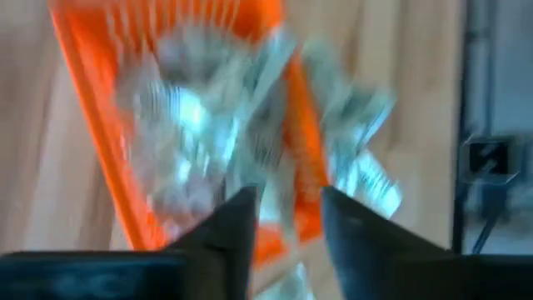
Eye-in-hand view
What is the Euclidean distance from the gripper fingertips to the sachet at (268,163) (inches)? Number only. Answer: 2.1
